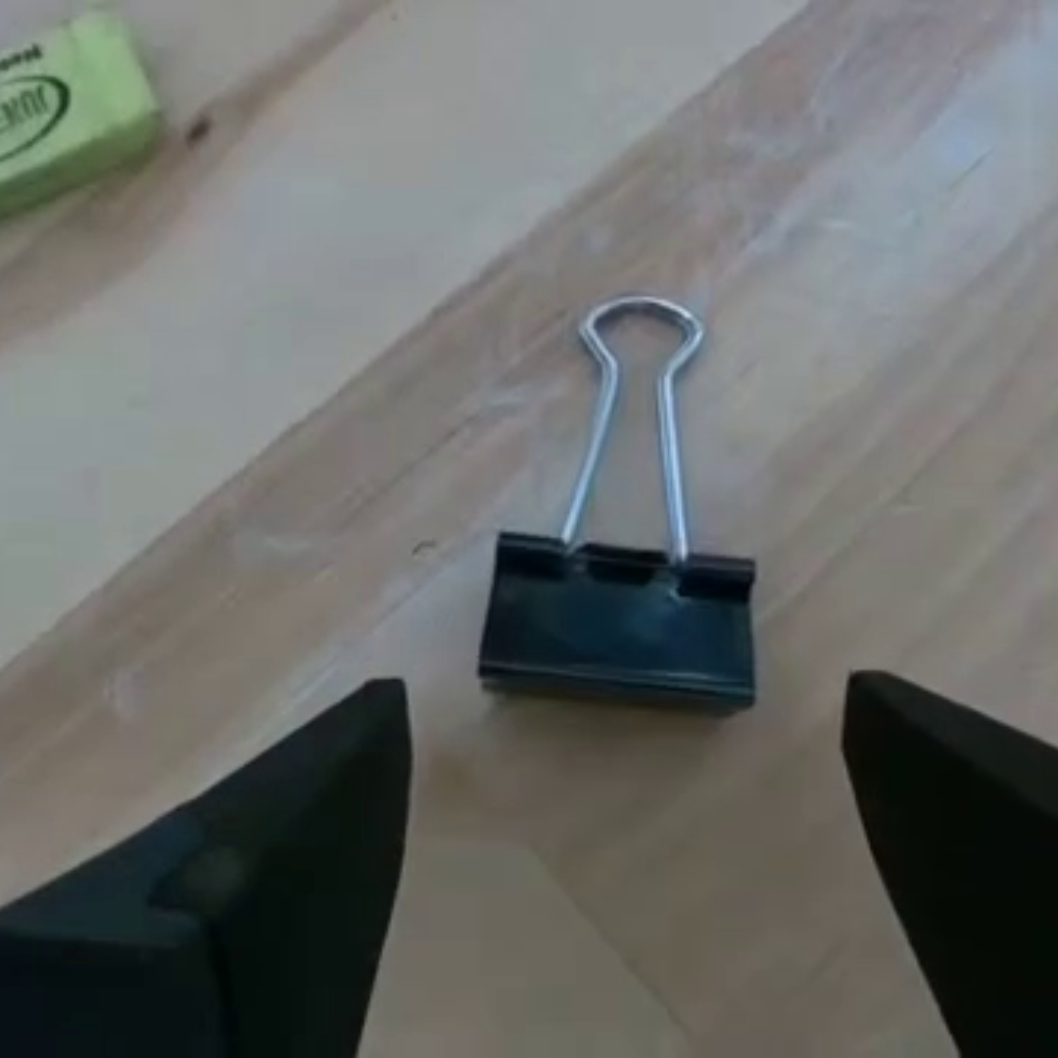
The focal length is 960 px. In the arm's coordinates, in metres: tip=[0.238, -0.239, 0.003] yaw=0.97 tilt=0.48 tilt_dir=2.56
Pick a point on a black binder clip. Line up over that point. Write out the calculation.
Black binder clip: pixel (615, 618)
Where the gripper would land: (621, 704)
Gap right in the image ~ 0.000 m
Gap up in the image ~ 0.009 m
Image right, in the arm's axes = (cos(yaw), sin(yaw)) = (cos(0.97), sin(0.97)) = (0.565, 0.825)
Image up, in the arm's axes = (-sin(yaw), cos(yaw)) = (-0.825, 0.565)
Move = gap right * image right + gap up * image up = 0.000 * (0.565, 0.825) + 0.009 * (-0.825, 0.565) = (-0.007, 0.005) m
Target = tip + move = (0.238, -0.239) + (-0.007, 0.005) = (0.231, -0.234) m
Distance to move = sqrt((-0.007)**2 + 0.005**2) = 0.009 m
Lined up already (within 0.02 m)? 0.009 < 0.02, so yes
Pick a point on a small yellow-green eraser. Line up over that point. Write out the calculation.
Small yellow-green eraser: pixel (13, 130)
Where the gripper would land: (621, 704)
Gap right in the image ~ -0.079 m
Gap up in the image ~ 0.076 m
Image right, in the arm's axes = (cos(yaw), sin(yaw)) = (cos(0.97), sin(0.97)) = (0.565, 0.825)
Image up, in the arm's axes = (-sin(yaw), cos(yaw)) = (-0.825, 0.565)
Move = gap right * image right + gap up * image up = -0.079 * (0.565, 0.825) + 0.076 * (-0.825, 0.565) = (-0.107, -0.022) m
Target = tip + move = (0.238, -0.239) + (-0.107, -0.022) = (0.131, -0.261) m
Distance to move = sqrt((-0.107)**2 + (-0.022)**2) = 0.109 m
Lined up already (within 0.02 m)? 0.109 >= 0.02, so no
